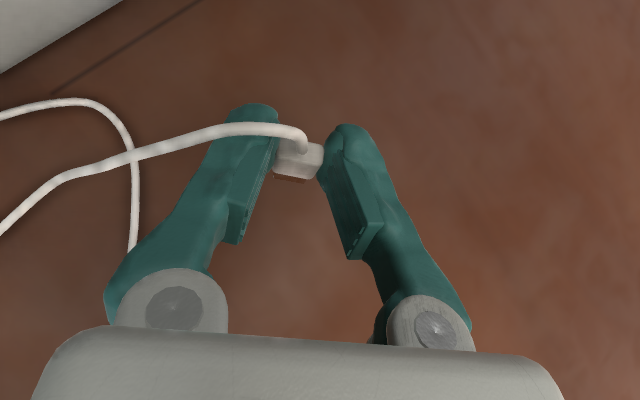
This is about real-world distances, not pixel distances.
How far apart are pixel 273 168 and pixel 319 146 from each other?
0.73 inches

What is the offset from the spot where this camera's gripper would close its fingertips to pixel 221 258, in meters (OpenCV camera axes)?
(-0.044, 0.049, 0.070)

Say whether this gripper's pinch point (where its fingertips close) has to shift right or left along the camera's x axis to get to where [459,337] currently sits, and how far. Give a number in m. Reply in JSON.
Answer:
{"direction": "right", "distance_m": 0.035}

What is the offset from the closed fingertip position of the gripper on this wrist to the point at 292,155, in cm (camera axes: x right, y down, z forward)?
(-0.2, 0.5, -0.8)

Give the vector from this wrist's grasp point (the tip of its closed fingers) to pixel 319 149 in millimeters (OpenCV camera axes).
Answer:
(7, 3, -6)

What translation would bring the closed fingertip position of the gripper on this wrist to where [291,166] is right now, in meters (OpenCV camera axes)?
(-0.002, 0.008, -0.004)

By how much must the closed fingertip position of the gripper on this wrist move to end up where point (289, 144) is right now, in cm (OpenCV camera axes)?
(-0.3, 0.2, -0.8)

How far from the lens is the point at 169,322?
6.0cm

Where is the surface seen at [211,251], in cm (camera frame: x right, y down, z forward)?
(-2.4, 1.1, 8.2)

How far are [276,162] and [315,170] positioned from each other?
1.3 centimetres

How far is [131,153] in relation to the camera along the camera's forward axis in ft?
0.356

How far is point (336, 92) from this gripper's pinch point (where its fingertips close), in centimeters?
9.9

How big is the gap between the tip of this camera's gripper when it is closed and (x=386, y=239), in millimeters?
47

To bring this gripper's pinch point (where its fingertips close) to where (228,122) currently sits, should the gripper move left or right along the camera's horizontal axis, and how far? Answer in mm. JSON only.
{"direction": "left", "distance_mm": 19}

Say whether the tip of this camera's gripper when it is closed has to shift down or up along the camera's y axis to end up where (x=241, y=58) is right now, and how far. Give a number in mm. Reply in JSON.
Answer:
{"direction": "up", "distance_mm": 57}

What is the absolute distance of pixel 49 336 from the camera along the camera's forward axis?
171mm

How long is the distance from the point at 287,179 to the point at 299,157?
2.5cm

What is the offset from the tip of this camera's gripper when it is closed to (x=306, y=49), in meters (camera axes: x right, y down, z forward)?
(-0.001, -0.065, 0.084)

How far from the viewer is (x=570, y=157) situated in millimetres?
249

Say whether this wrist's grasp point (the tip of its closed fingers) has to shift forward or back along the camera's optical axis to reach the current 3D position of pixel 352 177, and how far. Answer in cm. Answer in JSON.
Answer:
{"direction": "back", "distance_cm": 1.8}
